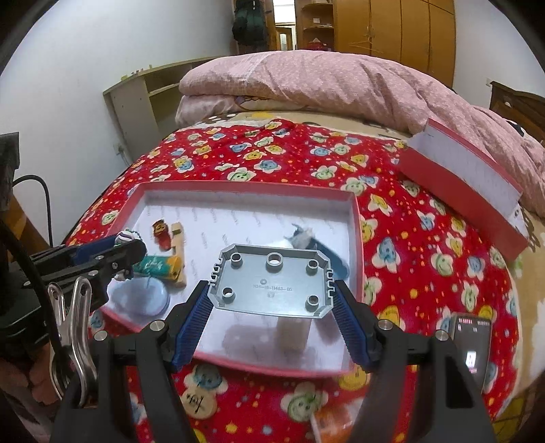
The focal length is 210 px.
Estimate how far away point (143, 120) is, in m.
1.017
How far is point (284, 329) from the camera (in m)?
0.143
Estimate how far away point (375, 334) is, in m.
0.070
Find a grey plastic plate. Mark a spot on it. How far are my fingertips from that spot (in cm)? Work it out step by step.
Where the fingertips would meet: pixel (274, 286), depth ≈ 12.9 cm
Grey plastic plate: pixel (279, 282), depth ≈ 11.5 cm
Forward = object depth - fingertip depth = 11.5 - 12.9 = -1.4 cm
Right of the fingertips ≈ 0.2 cm
Down from the fingertips ≈ -0.7 cm
Total distance = √(forward² + right² + down²) = √((-1.4)² + 0.2² + (-0.7)²) = 1.6 cm
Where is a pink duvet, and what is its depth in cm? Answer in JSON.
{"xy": [388, 93], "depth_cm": 45.2}
